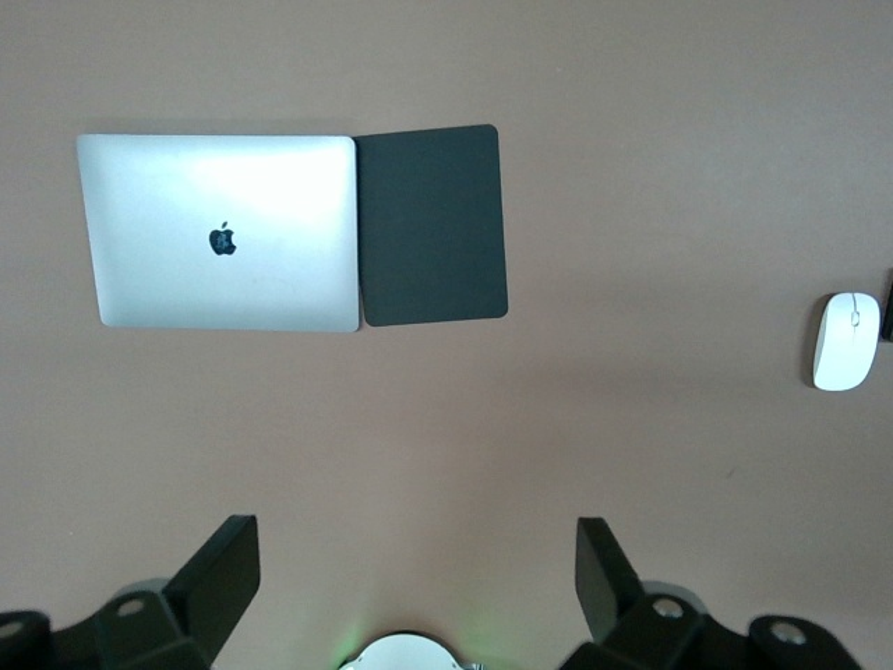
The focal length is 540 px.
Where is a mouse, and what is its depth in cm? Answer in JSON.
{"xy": [846, 341], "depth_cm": 58.9}
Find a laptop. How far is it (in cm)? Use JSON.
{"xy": [221, 233], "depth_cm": 59.3}
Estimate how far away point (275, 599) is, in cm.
71.4
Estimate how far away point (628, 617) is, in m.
0.10
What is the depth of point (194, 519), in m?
0.69
